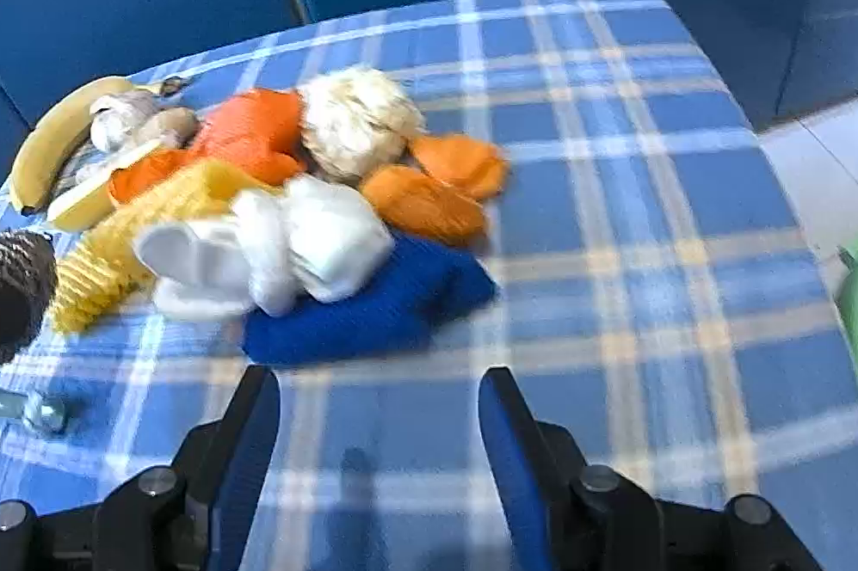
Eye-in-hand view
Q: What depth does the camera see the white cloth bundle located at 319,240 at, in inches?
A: 6.6
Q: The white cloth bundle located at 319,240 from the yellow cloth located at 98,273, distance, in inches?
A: 5.9
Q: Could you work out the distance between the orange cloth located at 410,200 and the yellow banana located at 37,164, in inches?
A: 12.0
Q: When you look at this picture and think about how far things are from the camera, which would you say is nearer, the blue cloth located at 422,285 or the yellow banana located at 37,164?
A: blue cloth
